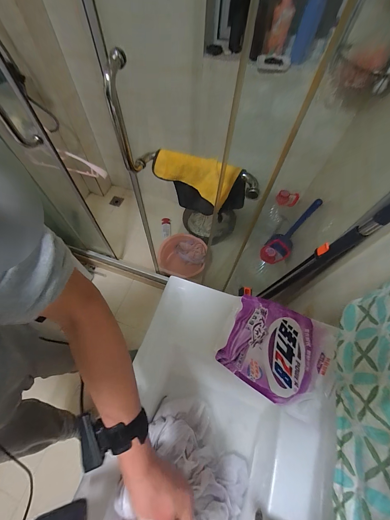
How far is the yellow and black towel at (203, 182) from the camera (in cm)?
76.3
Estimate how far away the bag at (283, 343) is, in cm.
50.4
